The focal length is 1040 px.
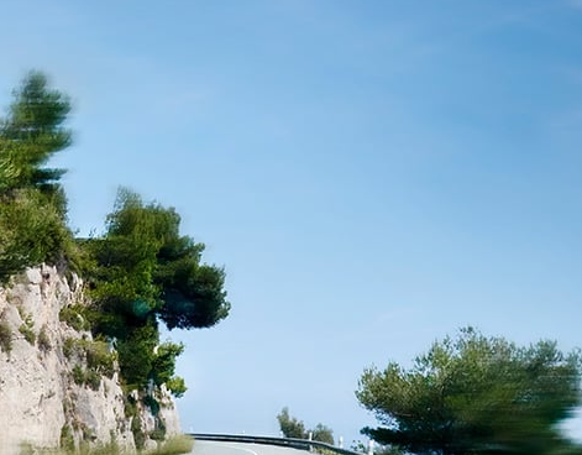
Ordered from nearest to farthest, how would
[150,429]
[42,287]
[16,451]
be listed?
[16,451]
[42,287]
[150,429]

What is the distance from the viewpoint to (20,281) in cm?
3444

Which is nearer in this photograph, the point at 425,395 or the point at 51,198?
the point at 51,198

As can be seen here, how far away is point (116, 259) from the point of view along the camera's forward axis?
49921mm

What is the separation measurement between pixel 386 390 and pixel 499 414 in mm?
27664

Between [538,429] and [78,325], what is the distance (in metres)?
28.4

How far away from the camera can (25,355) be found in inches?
1346

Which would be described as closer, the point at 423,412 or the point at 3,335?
the point at 3,335

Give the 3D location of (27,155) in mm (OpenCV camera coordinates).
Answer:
(-3935, -1078, 15381)

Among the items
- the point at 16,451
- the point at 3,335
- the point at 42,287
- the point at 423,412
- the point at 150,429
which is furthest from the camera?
the point at 150,429

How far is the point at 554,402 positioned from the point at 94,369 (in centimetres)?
2868

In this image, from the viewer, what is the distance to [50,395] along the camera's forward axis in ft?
123

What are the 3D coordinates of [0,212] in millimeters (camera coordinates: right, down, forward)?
(-5149, -269, 18244)

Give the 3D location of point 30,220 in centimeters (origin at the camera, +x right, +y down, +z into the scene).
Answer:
(-605, -15, 2394)

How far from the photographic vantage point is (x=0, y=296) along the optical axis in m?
31.9

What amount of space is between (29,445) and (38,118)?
417 inches

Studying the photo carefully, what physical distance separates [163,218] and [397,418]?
20476 millimetres

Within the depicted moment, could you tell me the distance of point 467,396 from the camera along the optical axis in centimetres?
2677

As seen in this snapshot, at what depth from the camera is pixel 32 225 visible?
24.3m

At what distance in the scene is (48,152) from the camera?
18647mm

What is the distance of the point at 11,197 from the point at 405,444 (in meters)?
29.6

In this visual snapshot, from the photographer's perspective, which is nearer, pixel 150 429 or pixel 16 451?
pixel 16 451

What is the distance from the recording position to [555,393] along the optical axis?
21.1 meters
